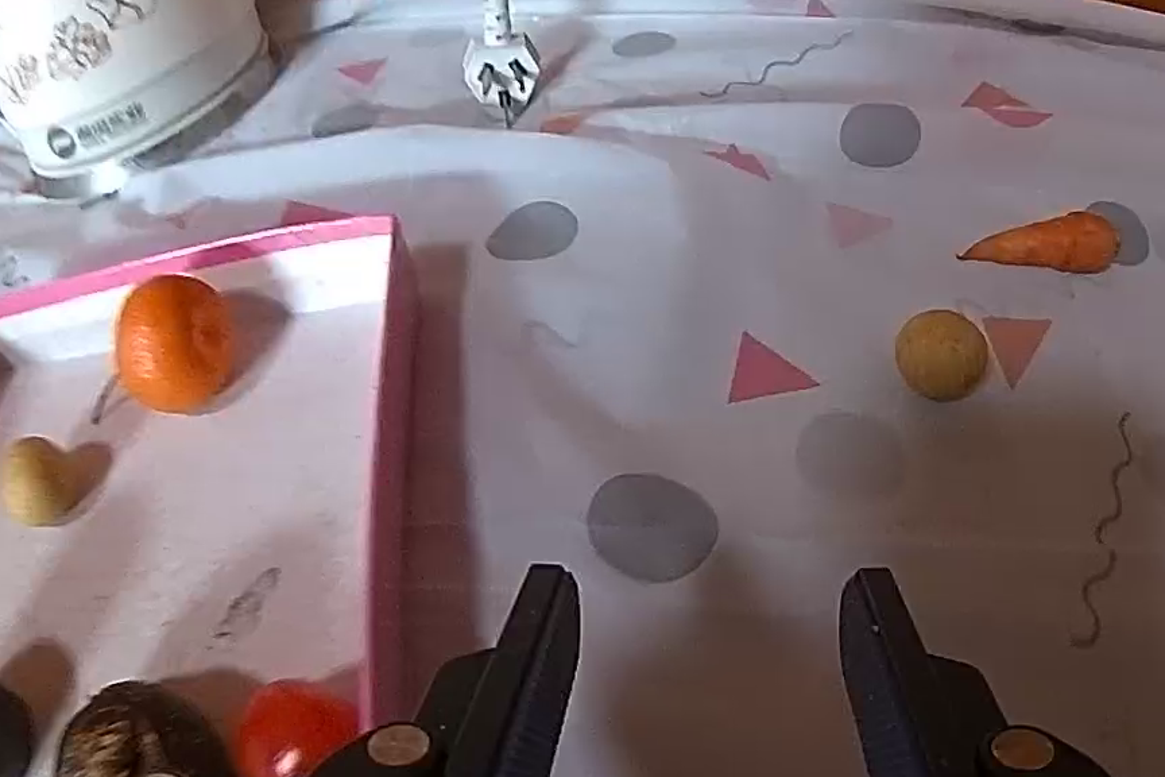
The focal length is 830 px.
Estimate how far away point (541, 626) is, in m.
0.101
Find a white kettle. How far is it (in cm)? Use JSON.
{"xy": [100, 23], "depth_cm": 26.2}
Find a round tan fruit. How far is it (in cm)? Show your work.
Location: (940, 354)
Edges: (895, 356), (990, 356)
Size in pixels = 990 - 895 = 95 px
Actual size ≈ 2.7 cm
Depth = focal length * actual size / size in pixels = 830 * 2.7 / 95 = 23.6 cm
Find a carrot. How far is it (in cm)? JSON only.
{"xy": [1044, 242], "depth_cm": 26.8}
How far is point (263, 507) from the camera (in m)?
0.194
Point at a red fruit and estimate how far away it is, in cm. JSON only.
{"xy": [293, 731], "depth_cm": 13.2}
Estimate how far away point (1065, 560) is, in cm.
19.4
